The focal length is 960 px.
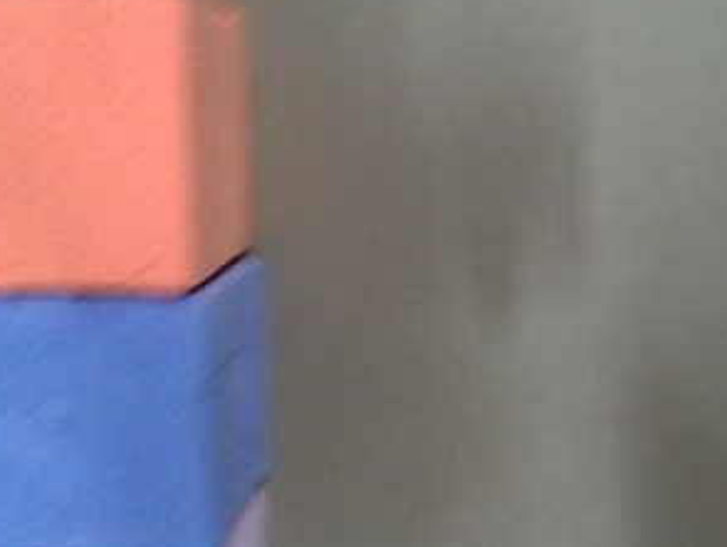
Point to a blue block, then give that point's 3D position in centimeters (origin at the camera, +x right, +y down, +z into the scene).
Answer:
[95, 409], at (-5.5, 2.8, 20.2)

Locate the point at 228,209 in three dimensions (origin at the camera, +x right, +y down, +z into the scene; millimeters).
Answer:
(-31, -15, 229)

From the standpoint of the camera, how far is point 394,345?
0.838ft

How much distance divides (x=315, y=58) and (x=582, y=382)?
0.110 meters

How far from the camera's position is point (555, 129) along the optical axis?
0.798ft

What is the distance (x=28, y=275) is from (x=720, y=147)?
167 millimetres

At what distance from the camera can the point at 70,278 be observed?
0.645ft

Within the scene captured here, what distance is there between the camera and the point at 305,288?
10.05 inches

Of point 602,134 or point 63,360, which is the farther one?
point 602,134

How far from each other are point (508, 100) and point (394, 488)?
108 millimetres

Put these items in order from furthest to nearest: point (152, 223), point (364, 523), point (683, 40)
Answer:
point (364, 523) → point (683, 40) → point (152, 223)

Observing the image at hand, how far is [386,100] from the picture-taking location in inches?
9.68

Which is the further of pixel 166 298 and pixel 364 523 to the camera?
pixel 364 523

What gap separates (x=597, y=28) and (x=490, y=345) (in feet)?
0.282

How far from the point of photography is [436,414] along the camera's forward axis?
0.844 feet

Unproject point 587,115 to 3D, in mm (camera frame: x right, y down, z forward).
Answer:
(57, -40, 242)

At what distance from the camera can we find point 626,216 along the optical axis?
245mm

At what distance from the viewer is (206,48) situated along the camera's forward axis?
20.6 centimetres
